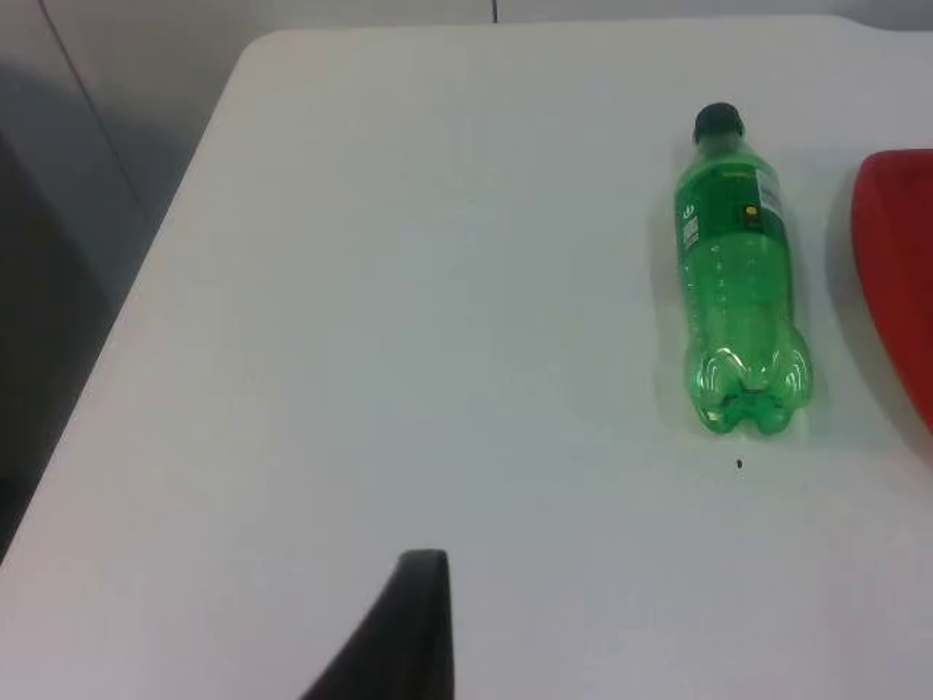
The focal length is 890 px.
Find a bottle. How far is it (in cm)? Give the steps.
Pixel: (747, 368)
Edges: (680, 272), (790, 265)
Size in pixels = √((790 - 680)² + (272 - 265)²) = 110 px
True size ≈ 5.8 cm
Distance = focal length · true size / size in pixels = 890 · 5.8 / 110 = 46.9 cm
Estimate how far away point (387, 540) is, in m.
0.45
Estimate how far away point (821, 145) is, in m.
0.62
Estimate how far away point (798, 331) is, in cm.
46.9
